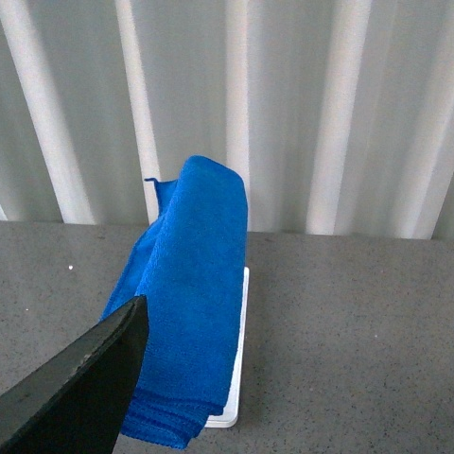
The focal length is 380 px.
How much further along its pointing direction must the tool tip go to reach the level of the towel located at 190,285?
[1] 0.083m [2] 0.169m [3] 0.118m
[2]
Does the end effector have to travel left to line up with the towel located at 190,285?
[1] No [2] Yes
[2]
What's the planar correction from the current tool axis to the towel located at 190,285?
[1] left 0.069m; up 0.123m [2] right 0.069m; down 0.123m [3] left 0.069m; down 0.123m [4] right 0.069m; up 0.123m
[3]
